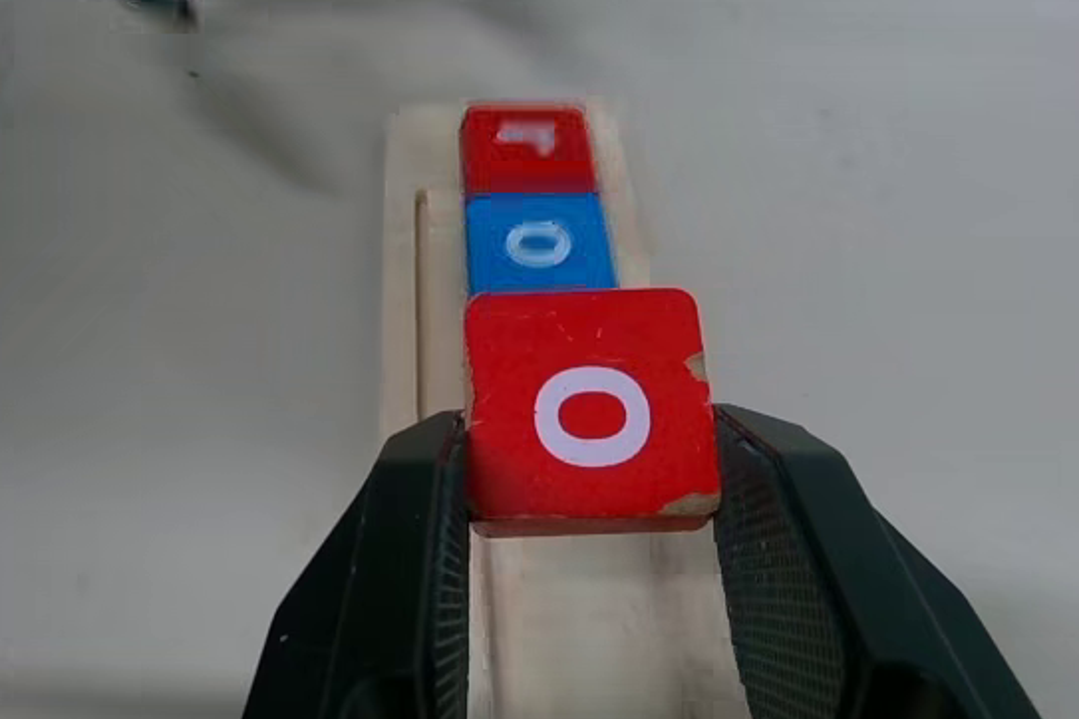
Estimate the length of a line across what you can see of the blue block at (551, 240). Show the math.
Physical span ≈ 3.1 cm
Opposite edges: (468, 245), (607, 238)
Span in pixels = √((607 − 468)² + (245 − 238)²) = 139 px
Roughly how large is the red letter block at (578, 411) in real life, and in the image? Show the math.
Physical span ≈ 2.9 cm
Opposite edges: (469, 416), (711, 407)
Span in pixels = √((711 − 469)² + (416 − 407)²) = 242 px
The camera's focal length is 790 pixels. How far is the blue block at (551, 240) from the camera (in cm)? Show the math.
Depth = focal length × physical span / span in pixels = 790 × 3.1 / 139 = 17.6 cm
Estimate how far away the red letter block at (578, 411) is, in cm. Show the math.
Depth = focal length × physical span / span in pixels = 790 × 2.9 / 242 = 9.5 cm
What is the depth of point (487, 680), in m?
0.129
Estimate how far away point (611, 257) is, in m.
0.174
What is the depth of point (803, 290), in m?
0.182
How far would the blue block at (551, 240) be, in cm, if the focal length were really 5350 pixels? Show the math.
Depth = focal length × physical span / span in pixels = 5350 × 3.1 / 139 = 119.3 cm
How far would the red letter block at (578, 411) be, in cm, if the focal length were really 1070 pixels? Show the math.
Depth = focal length × physical span / span in pixels = 1070 × 2.9 / 242 = 12.8 cm
